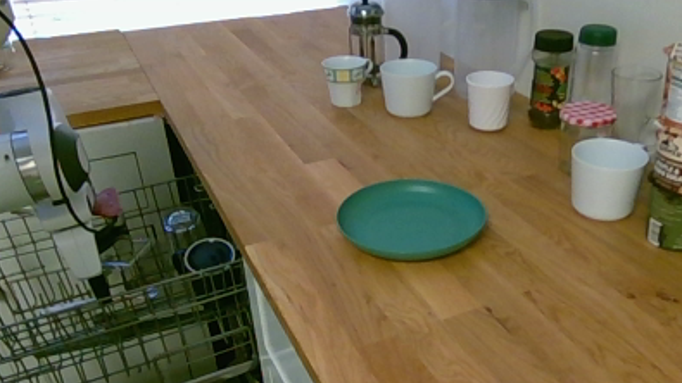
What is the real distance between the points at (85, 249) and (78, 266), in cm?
2.7
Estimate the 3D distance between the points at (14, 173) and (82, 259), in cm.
16.2
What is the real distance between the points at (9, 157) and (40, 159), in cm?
3.4
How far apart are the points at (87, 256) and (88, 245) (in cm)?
1.6
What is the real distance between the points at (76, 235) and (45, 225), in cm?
4.0
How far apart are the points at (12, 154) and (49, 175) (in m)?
0.045
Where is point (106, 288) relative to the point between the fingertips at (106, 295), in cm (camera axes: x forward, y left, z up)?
-1.9, -0.9, 1.2
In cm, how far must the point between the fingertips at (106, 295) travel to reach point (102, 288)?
2.6
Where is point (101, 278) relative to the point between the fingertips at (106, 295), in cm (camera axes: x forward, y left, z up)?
-3.5, -0.9, 2.9
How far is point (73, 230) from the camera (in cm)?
92.9
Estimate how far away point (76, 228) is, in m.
0.931
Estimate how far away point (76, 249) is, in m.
0.932
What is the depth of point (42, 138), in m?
0.834
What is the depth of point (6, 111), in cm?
86.4
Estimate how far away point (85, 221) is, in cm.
93.9
